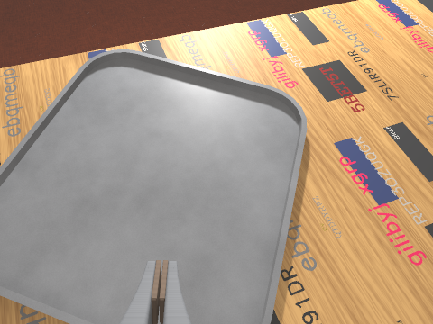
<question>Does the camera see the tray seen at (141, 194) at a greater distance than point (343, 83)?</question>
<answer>no</answer>
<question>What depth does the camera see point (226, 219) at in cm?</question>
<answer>26.7 centimetres</answer>
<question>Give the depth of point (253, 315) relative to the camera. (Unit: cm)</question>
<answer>22.9 centimetres</answer>
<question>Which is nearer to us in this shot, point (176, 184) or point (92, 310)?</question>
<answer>point (92, 310)</answer>
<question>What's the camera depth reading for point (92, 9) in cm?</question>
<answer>154.7 centimetres</answer>
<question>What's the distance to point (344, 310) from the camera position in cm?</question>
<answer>24.1 centimetres</answer>
